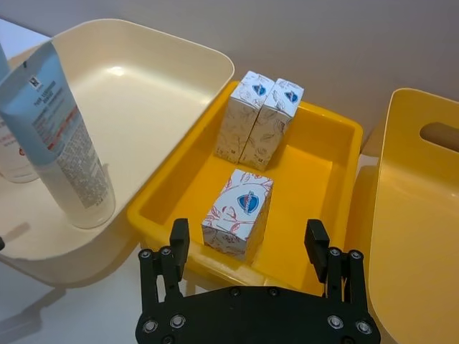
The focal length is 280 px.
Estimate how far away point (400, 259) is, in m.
0.32
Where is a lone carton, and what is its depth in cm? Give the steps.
Position in the image: (236, 215)
Opposite edges: (222, 252), (259, 175)
Size in pixels = sqrt((259 - 222)**2 + (252 - 175)**2) = 85 px
Real size ~ 6.8 cm
Depth = focal length * real size / size in pixels = 280 * 6.8 / 85 = 22.4 cm
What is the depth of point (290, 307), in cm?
11.4
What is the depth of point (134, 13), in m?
0.42
